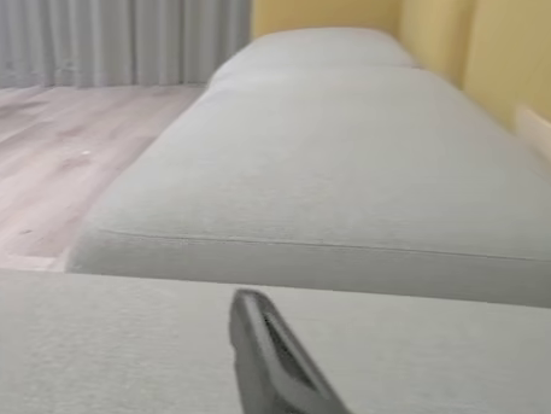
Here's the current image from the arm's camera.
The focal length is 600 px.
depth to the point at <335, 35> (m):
2.4
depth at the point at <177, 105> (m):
3.1
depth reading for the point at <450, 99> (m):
1.2
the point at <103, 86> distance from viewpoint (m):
3.8
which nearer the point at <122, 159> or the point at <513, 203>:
point at <513, 203>
